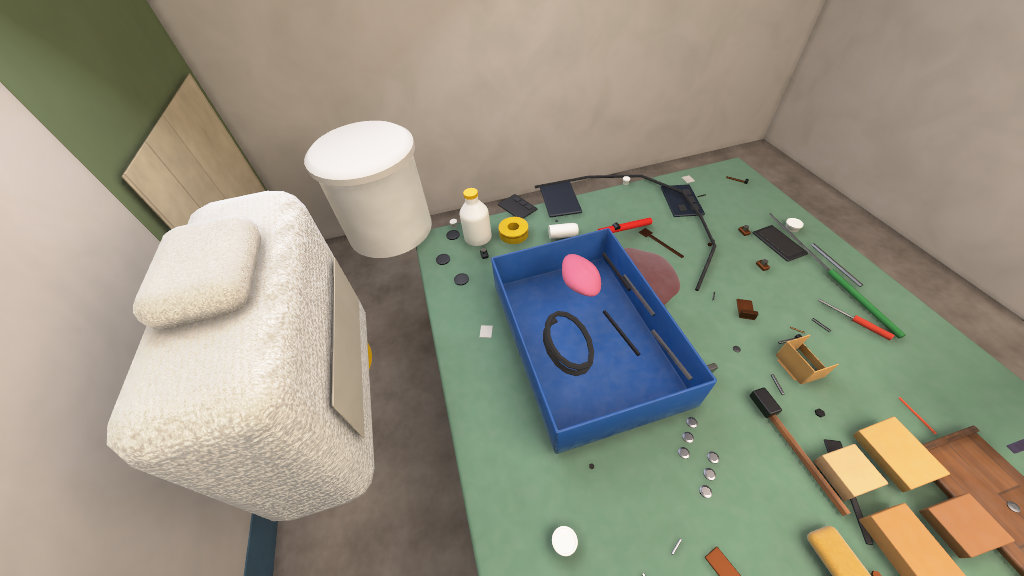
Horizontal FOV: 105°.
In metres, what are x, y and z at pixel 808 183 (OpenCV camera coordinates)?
(2.490, -0.878, 3.309)

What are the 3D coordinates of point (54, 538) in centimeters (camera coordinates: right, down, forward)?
(-112.9, 61.8, 97.3)

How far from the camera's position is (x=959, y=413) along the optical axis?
130.9cm

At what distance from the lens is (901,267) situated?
2.665 m

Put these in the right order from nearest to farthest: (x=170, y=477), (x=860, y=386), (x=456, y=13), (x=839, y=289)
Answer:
1. (x=170, y=477)
2. (x=860, y=386)
3. (x=839, y=289)
4. (x=456, y=13)

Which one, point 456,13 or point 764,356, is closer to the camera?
point 764,356

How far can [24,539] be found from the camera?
0.913m

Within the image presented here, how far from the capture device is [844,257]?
1.782 meters

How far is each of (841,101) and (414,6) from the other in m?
3.167

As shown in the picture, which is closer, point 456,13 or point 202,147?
point 202,147

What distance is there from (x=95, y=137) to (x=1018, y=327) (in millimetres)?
4628

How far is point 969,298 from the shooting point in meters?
2.471

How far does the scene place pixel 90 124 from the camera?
140.3 cm

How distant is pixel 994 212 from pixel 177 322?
3.910 m

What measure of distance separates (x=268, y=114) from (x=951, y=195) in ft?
14.243

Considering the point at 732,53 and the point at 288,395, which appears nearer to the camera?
the point at 288,395

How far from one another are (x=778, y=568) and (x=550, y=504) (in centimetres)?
63.1

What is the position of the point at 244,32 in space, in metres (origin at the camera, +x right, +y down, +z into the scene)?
(-1.447, -1.382, 2.131)

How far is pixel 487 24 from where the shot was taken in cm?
242.8

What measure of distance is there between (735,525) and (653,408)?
15.08 inches

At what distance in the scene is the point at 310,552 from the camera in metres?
1.804

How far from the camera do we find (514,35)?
2514mm

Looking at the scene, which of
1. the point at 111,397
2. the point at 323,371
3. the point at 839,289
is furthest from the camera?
the point at 839,289
